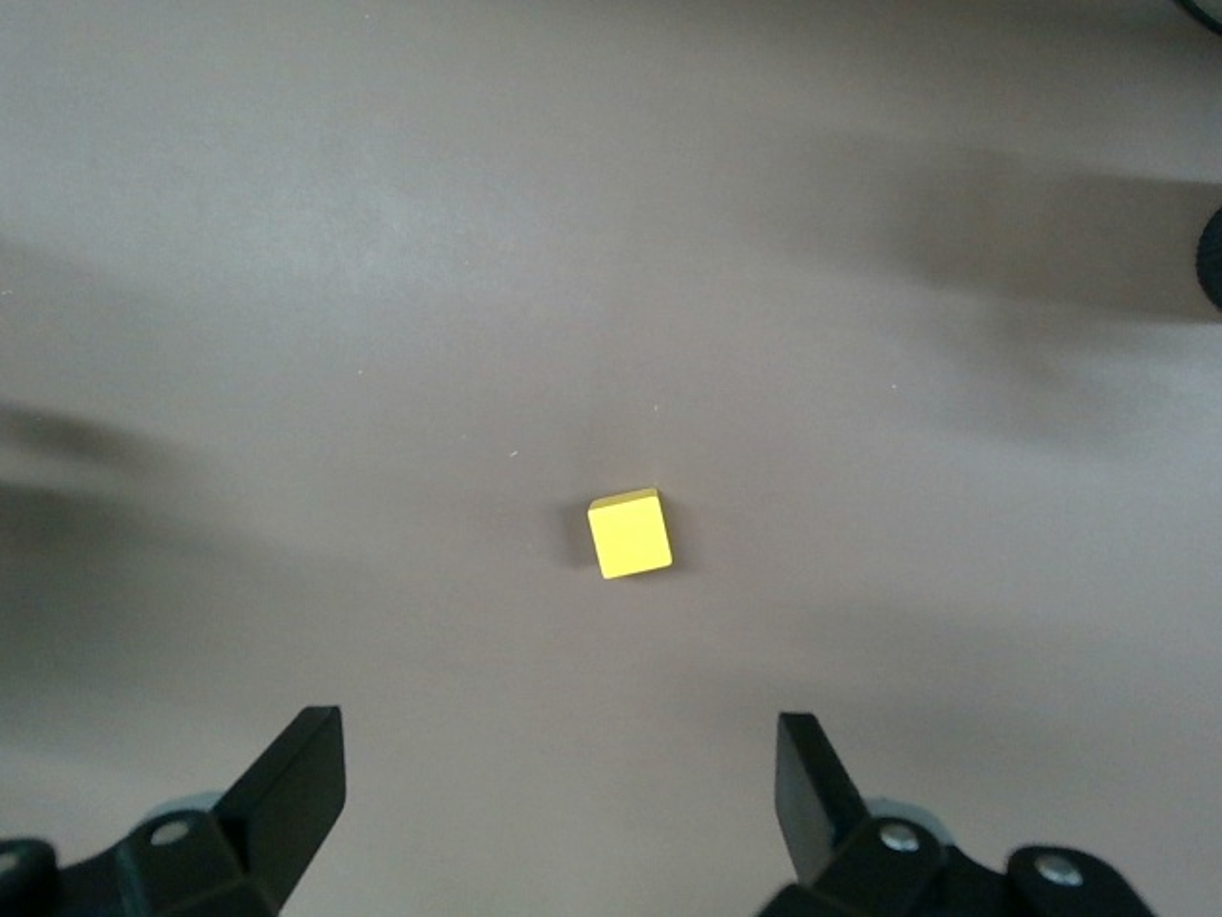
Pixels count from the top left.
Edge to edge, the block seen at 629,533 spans 2.1 inches.
